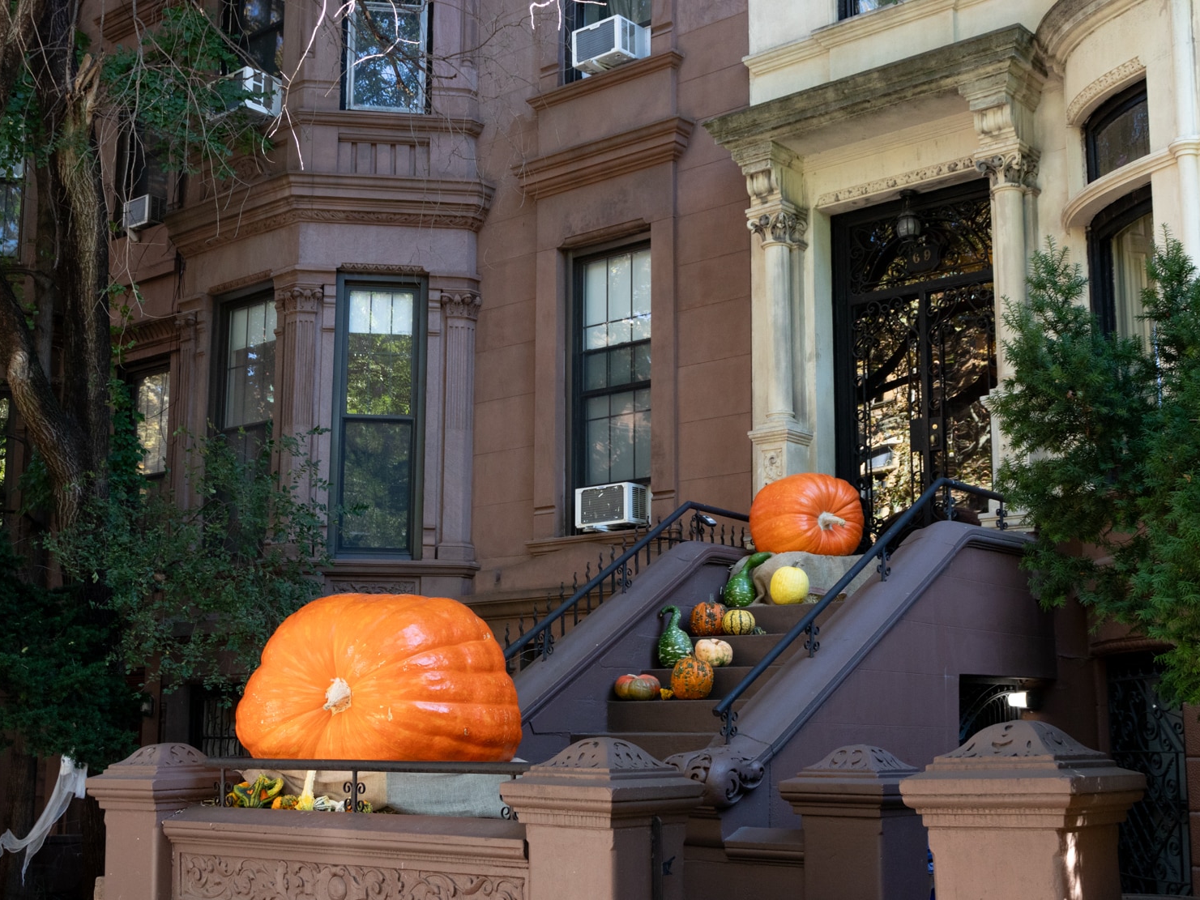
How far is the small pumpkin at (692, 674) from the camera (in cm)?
930.5
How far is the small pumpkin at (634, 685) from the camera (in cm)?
962.5
